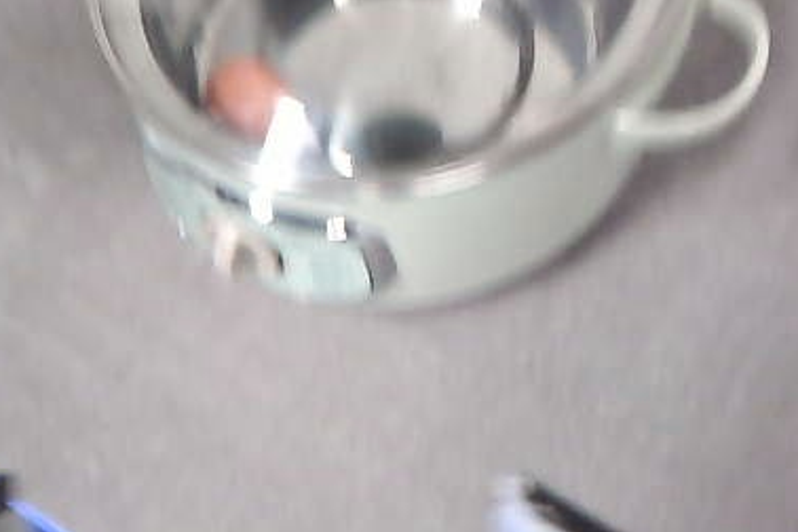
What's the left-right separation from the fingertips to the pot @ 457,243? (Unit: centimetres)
That's 7.9 centimetres right.
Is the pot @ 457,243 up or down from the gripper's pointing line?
The gripper should go down.
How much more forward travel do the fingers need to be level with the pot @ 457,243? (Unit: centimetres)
Approx. 24.9 centimetres.
